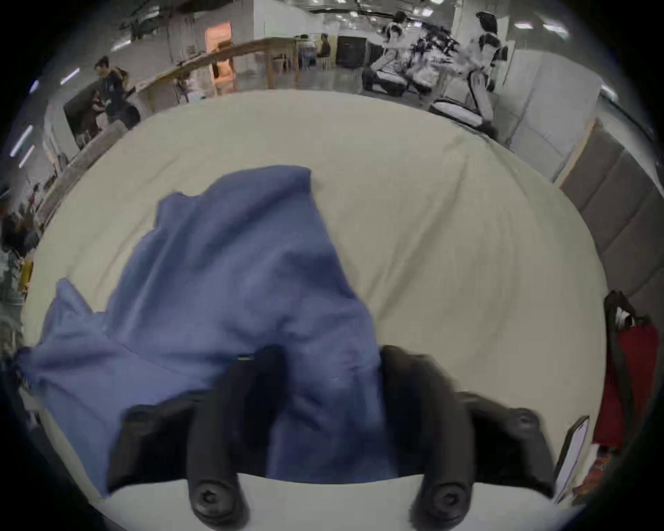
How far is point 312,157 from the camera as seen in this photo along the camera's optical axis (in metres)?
0.204

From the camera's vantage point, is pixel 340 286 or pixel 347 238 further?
pixel 347 238

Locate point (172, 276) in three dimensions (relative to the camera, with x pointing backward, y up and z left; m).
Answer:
(-0.113, -0.008, 0.117)

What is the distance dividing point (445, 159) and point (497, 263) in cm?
18.2

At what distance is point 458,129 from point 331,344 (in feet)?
1.910

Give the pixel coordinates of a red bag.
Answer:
[633,378]

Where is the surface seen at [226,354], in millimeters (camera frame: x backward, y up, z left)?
(-93, -50, 59)

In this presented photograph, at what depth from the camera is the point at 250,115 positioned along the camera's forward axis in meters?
0.302

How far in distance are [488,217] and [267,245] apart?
0.232 metres

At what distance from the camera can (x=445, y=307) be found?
12.0 cm

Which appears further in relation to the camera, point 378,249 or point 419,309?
point 378,249

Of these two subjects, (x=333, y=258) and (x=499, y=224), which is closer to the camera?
(x=333, y=258)

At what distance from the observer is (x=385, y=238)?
0.147 m

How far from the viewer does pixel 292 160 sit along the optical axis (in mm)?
200

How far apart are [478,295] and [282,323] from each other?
145 millimetres

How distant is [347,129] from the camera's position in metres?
0.258

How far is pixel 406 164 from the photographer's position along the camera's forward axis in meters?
0.210

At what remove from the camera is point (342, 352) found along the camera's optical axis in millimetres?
97
